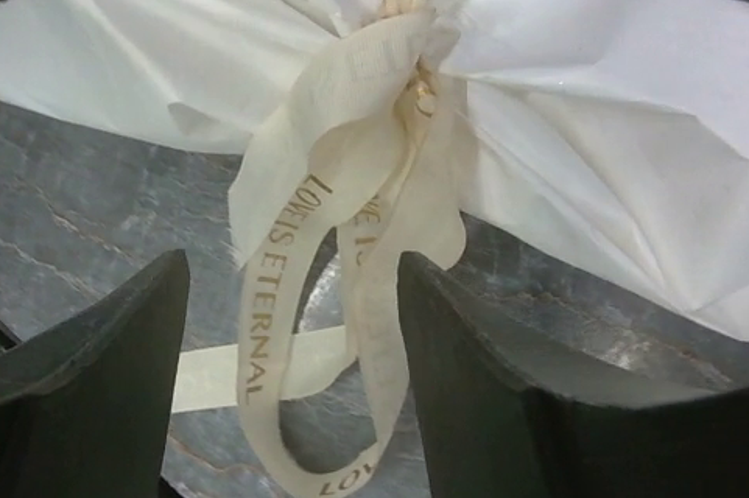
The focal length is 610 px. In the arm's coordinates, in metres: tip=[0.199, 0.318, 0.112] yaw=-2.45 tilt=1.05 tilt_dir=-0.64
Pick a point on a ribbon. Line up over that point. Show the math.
Ribbon: pixel (360, 157)
Where the gripper would land: (389, 266)
Offset right in the image ≈ 0.008 m (measured parallel to the ground, though from here the point appears left of the landing spot)
Offset up in the image ≈ 0.032 m
Image right, in the arm's axes = (cos(yaw), sin(yaw)) = (cos(-2.45), sin(-2.45)) = (-0.770, -0.638)
Image up, in the arm's axes = (-sin(yaw), cos(yaw)) = (0.638, -0.770)
Move = offset right × image right + offset up × image up = 0.008 × (-0.770, -0.638) + 0.032 × (0.638, -0.770) = (0.014, -0.030) m
New position = tip + move = (0.199, 0.318) + (0.014, -0.030) = (0.213, 0.288) m
Distance to move = √(0.014² + (-0.030)²) = 0.033 m
Already lined up (within 0.02 m)? 0.033 ≥ 0.02, so no
